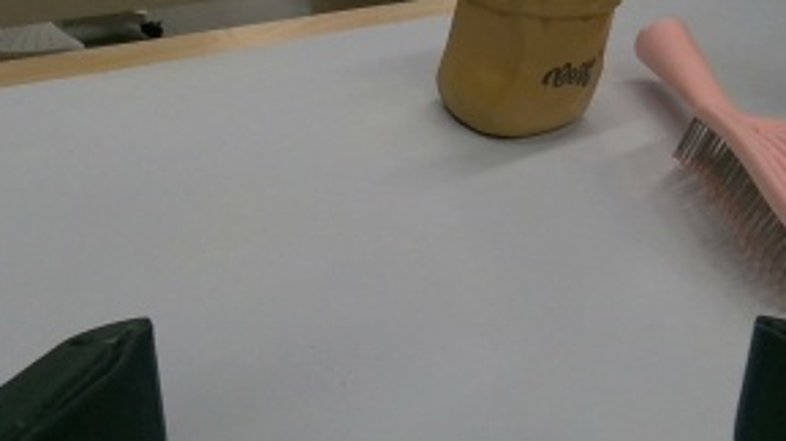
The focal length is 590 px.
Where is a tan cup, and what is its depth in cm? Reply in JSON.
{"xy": [520, 69], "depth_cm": 27.7}
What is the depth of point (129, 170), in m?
0.263
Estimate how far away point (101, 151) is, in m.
0.273
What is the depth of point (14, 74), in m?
0.380
